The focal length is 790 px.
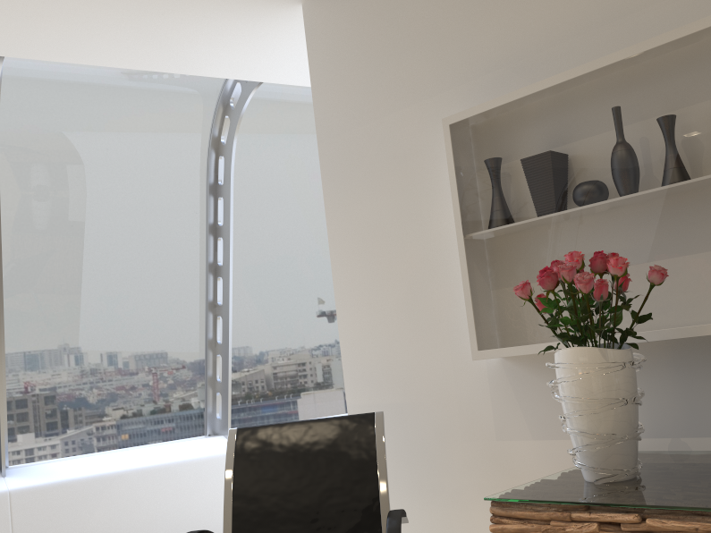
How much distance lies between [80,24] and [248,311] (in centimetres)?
284

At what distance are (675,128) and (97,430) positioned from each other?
466cm

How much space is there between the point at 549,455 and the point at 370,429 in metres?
0.68

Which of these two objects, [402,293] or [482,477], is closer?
[482,477]

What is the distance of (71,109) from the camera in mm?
5263

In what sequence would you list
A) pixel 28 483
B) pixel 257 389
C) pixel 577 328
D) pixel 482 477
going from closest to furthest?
1. pixel 577 328
2. pixel 482 477
3. pixel 28 483
4. pixel 257 389

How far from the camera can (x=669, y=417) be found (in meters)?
2.54

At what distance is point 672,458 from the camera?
239 centimetres

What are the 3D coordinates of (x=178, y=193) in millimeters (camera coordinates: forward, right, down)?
(5814, -1282, -527)

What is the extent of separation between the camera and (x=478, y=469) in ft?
10.2

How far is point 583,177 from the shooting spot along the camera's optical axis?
2589mm

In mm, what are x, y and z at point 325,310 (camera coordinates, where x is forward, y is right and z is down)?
(6575, -243, 368)

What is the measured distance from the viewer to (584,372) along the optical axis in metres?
2.13

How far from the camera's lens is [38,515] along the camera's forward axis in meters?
5.00

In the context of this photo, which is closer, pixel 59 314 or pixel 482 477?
pixel 482 477

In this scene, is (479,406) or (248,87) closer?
(479,406)

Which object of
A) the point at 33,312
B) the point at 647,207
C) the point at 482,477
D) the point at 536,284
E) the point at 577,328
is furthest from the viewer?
the point at 33,312

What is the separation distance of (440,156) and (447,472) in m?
1.30

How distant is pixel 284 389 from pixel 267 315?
2.13 feet

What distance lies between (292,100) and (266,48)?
5.15 ft

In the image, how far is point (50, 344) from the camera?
5484 millimetres

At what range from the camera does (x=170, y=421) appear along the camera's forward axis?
19.7 ft

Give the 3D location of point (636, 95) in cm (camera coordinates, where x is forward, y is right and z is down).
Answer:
(246, 88, -53)
